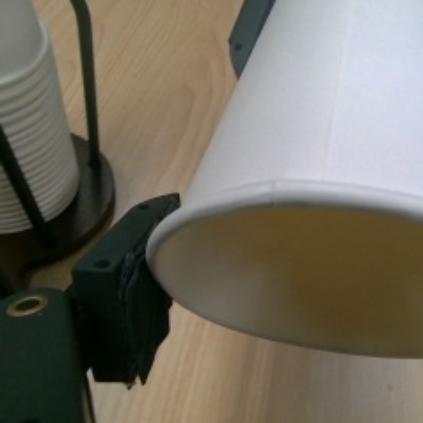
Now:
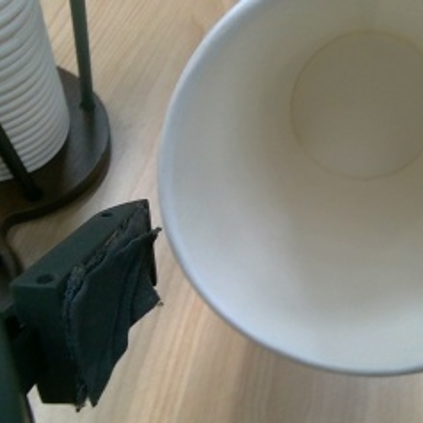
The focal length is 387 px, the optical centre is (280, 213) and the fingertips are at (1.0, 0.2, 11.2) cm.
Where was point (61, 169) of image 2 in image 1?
[72, 219]
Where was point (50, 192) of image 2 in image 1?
[62, 240]
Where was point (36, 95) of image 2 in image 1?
[53, 156]
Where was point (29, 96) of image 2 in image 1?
[48, 157]
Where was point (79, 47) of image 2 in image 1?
[89, 116]
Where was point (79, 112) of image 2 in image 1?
[87, 169]
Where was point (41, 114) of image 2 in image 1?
[57, 172]
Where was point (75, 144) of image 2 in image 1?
[84, 197]
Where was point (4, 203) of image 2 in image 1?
[23, 251]
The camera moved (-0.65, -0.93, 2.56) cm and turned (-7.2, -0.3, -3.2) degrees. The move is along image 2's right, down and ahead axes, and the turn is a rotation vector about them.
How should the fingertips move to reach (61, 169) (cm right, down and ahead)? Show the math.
Match in image 1: (72, 219)
Lens distortion: small
Corrected for the turn = (72, 219) rotated by (7.2, 0.3, 3.2) degrees = (74, 159)
Parallax in x = 74 - 61 = 13 px
Pixels from centre = 74 - 280 = -206 px
Depth = (focal length · move right - pixels from centre · move ahead) / parallax = (387 · (-0.65) - (-206) · 2.56) / 13 = (-251.55 - (-527.36)) / 13 = 275.81 / 13 = 21.2 cm
Right of the camera = (x - centre x) · depth / focal length = (61 - 280) · 21.2 / 387 = -12.0 cm
Down from the camera = (y - centre y) · depth / focal length = (169 - 213) · 21.2 / 387 = -2.4 cm
Offset = (right, down, depth) - fingertips = (-12.0, -2.4, 21.2) - (1.0, 0.2, 11.2) = (-13.0, -2.6, 10.0) cm
Between the fingers? no
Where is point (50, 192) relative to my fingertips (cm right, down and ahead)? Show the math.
Match in image 1: (62, 240)
Lens distortion: small
Corrected for the turn = (62, 240) rotated by (7.2, 0.3, 3.2) degrees = (65, 179)
Parallax in x = 65 - 50 = 15 px
Pixels from centre = 65 - 280 = -215 px
Depth = (focal length · move right - pixels from centre · move ahead) / parallax = (387 · (-0.65) - (-215) · 2.56) / 15 = (-251.55 - (-550.4)) / 15 = 298.85 / 15 = 19.9 cm
Right of the camera = (x - centre x) · depth / focal length = (50 - 280) · 19.9 / 387 = -11.8 cm
Down from the camera = (y - centre y) · depth / focal length = (192 - 213) · 19.9 / 387 = -1.1 cm
Offset = (right, down, depth) - fingertips = (-11.8, -1.1, 19.9) - (1.0, 0.2, 11.2) = (-12.8, -1.3, 8.7) cm
Between the fingers? no
